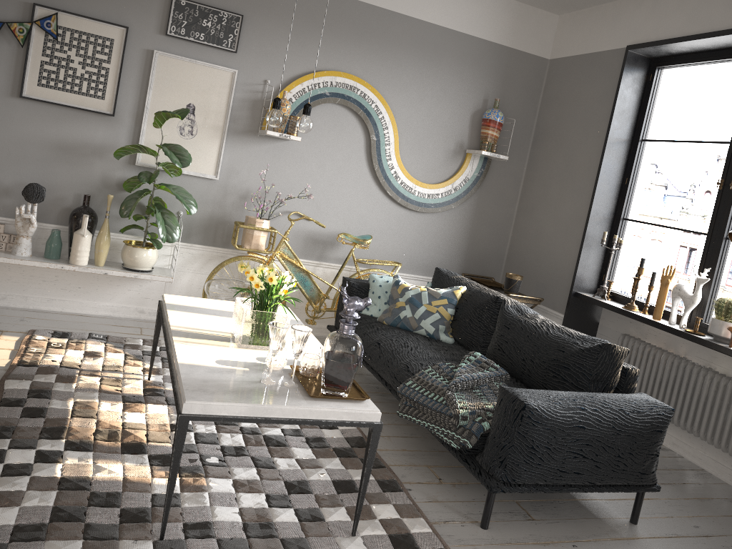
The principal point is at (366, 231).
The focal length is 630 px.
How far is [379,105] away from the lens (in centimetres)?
495

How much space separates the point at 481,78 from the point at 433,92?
0.46 metres

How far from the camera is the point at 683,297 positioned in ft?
12.9

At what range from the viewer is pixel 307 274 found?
4.79 m

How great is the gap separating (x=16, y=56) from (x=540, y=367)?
3.73m

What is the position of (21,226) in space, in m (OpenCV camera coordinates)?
(-2.21, -0.03, 4.06)

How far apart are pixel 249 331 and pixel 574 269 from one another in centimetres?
293

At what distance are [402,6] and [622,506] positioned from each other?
3729 mm

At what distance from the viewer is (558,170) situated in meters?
5.12

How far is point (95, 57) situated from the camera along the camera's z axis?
4220mm

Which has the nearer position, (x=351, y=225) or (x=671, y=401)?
(x=671, y=401)

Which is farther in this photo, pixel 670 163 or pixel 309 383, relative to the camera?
pixel 670 163

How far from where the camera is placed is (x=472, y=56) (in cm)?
521

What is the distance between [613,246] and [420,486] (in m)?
2.50

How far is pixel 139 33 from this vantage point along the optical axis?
4.31 meters

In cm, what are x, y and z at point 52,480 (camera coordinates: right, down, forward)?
(-115, 91, 232)

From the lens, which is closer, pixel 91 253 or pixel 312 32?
pixel 91 253

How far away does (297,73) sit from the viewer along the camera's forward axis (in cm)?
473

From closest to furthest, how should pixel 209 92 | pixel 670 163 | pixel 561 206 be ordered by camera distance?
pixel 209 92
pixel 561 206
pixel 670 163

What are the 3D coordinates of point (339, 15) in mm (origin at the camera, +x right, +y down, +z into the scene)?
(-197, -1629, 4773)

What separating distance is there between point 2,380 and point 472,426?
226 centimetres

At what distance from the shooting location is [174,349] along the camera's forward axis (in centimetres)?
257

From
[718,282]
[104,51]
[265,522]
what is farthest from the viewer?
[104,51]
